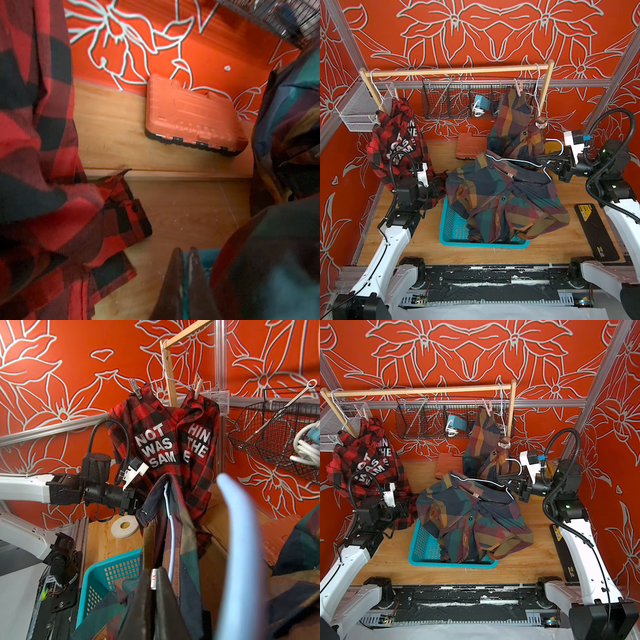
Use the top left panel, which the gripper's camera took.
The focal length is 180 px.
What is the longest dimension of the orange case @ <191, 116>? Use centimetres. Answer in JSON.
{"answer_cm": 27}
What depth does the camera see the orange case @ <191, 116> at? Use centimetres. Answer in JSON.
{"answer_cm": 44}
